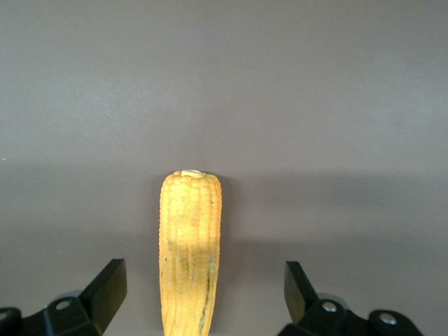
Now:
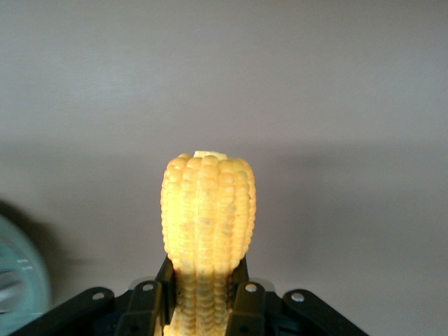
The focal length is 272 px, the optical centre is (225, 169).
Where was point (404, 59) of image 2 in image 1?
[285, 38]
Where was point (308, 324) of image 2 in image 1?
on the gripper
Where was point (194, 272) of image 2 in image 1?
moved
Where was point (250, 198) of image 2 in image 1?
moved
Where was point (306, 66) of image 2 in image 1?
[158, 45]
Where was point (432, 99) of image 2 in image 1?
[327, 92]
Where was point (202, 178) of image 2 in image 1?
moved
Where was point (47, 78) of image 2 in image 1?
out of view
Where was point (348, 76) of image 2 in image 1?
[213, 59]
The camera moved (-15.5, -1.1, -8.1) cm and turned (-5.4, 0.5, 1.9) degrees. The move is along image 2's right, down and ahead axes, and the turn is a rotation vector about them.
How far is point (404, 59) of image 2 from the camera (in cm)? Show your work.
In image 1: (285, 38)
Lens distortion: small
With the camera's turn undone = (285, 38) rotated by (5.4, -0.5, -1.9) degrees = (281, 3)
Disparity in x = 281 − 404 = -123 px
Pixels from centre = 281 − 225 = 56 px
Depth = (focal length × move right − pixels from centre × move ahead) / disparity = (272 × (-15.5) − 56 × (-8.1)) / (-123) = (-4216 − (-453.6)) / (-123) = -3762.4 / (-123) = 30.6 cm
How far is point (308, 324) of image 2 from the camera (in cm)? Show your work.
In image 1: it moves with the camera, so can't triangulate
Depth ≈ 9.6 cm
